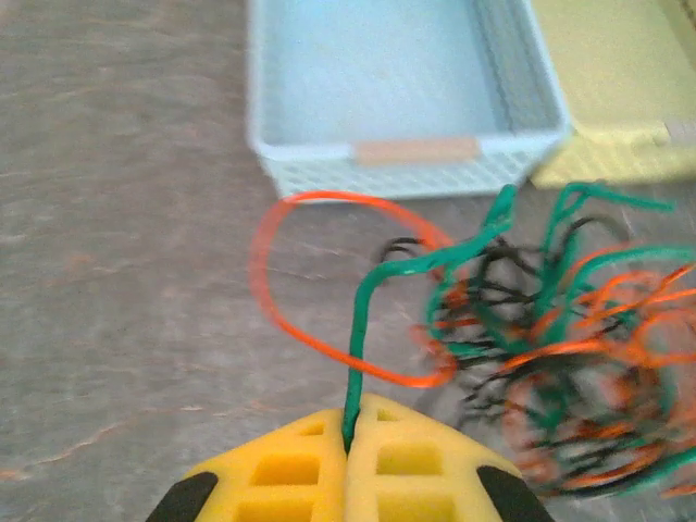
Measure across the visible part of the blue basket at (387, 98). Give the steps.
True size ≈ 21.0 cm
Opposite edges: (249, 99), (561, 99)
Size in the image = 561 - 249 = 312 px
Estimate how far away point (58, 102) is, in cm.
38.8
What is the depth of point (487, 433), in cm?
28.3
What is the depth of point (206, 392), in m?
0.292
